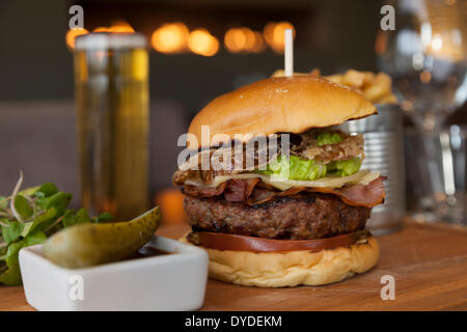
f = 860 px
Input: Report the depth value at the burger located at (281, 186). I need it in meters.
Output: 0.502 m
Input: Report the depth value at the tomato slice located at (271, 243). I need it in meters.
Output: 0.501 m
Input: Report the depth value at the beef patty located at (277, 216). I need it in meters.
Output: 0.499 m
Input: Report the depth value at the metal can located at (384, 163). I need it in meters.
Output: 0.633 m
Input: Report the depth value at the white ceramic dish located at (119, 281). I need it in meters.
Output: 0.422 m
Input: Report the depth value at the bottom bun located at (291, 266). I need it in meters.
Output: 0.499 m
